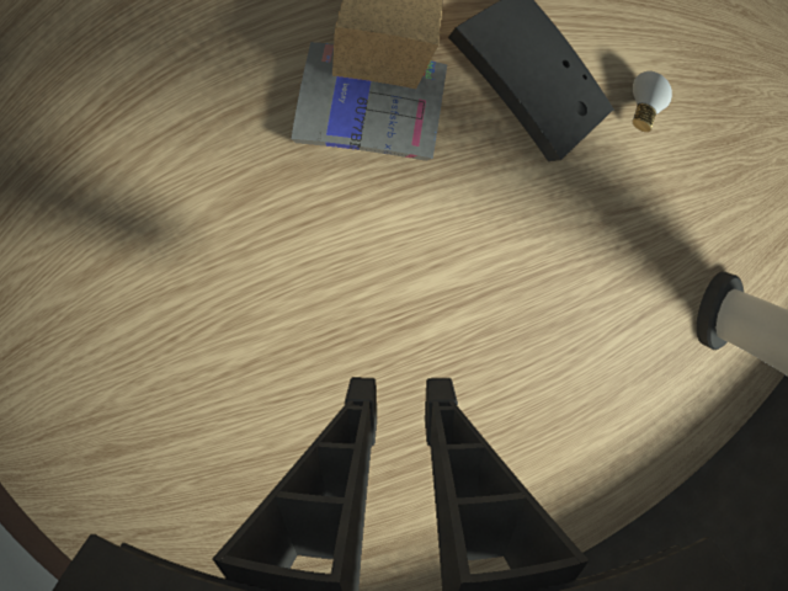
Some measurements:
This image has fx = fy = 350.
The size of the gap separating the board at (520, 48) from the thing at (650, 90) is 0.022 m.
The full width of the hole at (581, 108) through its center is 0.011 m.
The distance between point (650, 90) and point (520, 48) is 0.111 m.
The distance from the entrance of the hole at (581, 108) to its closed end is 0.003 m.
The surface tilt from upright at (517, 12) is 90°.
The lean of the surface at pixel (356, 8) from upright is 77°.
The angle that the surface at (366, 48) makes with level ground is 77°.
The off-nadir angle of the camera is 18°.
